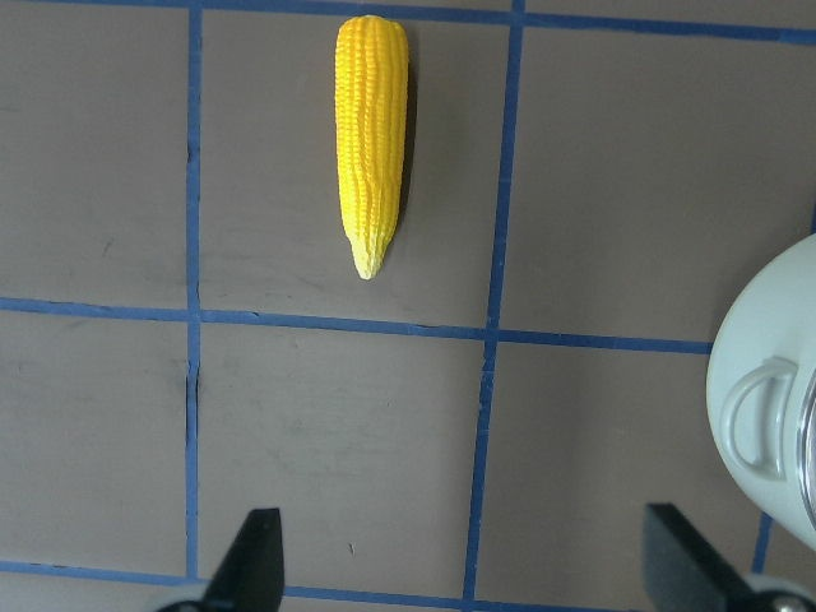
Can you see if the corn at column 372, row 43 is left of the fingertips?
Yes
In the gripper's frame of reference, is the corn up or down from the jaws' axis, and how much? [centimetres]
Up by 21.3 cm
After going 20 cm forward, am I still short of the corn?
Yes
